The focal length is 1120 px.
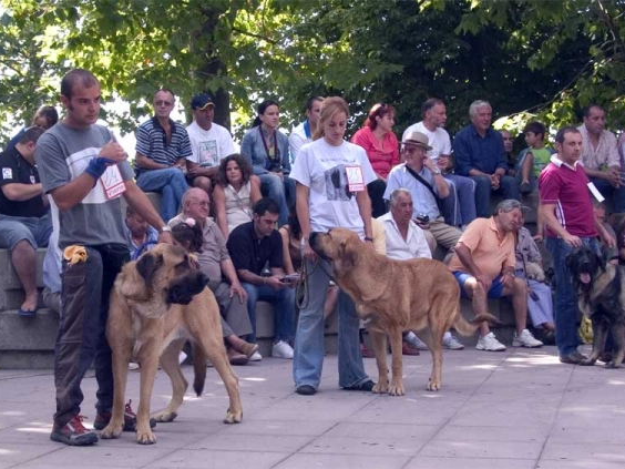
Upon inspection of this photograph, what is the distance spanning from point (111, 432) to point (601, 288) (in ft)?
17.5

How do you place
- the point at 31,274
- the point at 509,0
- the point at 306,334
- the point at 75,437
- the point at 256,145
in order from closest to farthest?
the point at 75,437 < the point at 306,334 < the point at 31,274 < the point at 256,145 < the point at 509,0

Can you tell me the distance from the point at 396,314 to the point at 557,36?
10617 millimetres

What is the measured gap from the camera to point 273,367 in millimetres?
10882

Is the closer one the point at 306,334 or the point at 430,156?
the point at 306,334

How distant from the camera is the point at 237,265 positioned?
38.0ft

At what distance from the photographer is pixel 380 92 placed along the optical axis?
78.5ft

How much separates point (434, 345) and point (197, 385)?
8.12 feet

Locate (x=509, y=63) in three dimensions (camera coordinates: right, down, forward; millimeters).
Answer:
(4211, -3654, 24028)

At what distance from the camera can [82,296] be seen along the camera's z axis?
6847mm

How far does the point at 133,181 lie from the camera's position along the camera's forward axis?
7.31 metres

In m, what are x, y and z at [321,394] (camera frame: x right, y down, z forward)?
(0.08, 1.29, 9.08)

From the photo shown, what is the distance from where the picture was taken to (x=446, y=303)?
31.5ft

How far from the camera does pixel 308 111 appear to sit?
13484 millimetres

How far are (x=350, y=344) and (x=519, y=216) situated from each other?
3903mm

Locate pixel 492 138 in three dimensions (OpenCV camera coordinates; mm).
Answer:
(2314, -1239, 14421)

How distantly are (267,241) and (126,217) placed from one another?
1.60 metres

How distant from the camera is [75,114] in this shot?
696cm

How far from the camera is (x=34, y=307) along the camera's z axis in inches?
423

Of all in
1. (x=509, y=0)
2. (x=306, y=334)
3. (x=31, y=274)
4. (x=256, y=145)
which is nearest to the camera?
(x=306, y=334)

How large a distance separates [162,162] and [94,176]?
5975 mm

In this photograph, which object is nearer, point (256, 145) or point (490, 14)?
point (256, 145)
